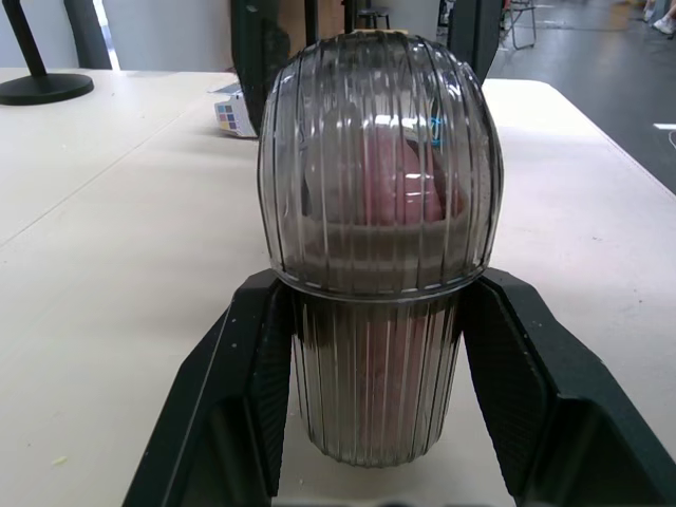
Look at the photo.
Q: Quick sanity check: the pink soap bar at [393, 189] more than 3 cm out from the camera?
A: yes
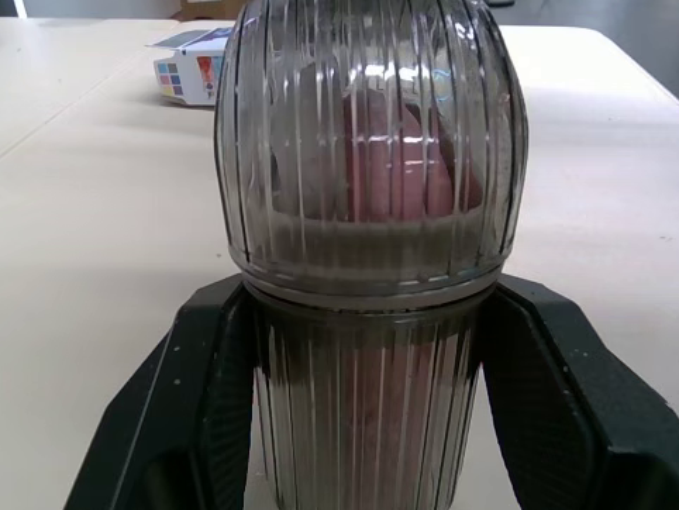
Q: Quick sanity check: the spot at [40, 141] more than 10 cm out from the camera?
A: yes
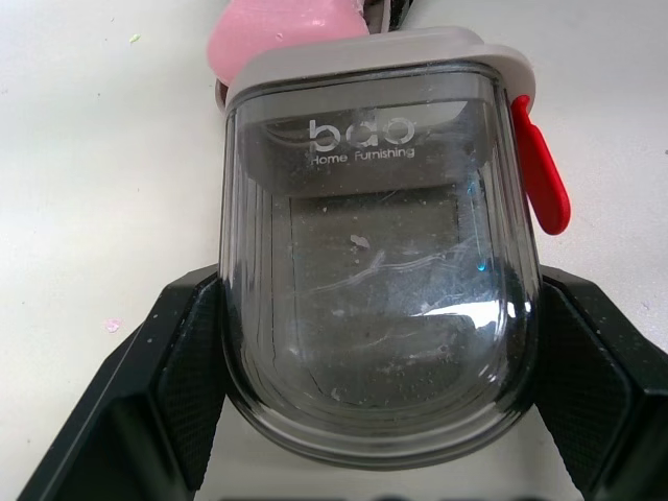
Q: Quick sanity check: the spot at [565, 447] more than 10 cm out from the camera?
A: no
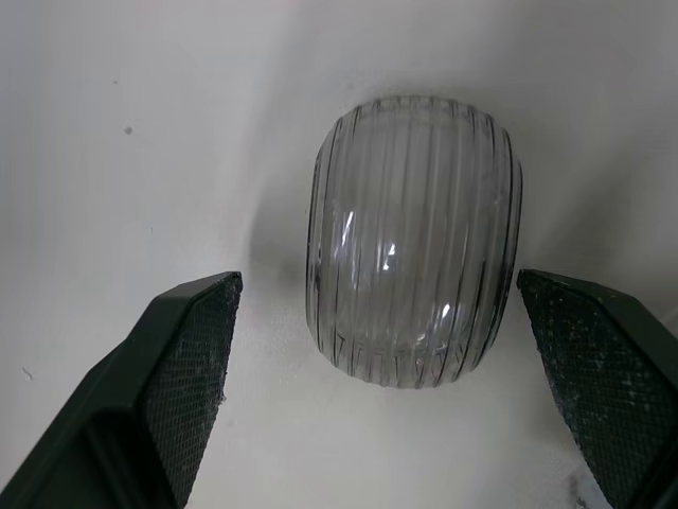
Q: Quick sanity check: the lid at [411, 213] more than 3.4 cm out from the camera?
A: yes
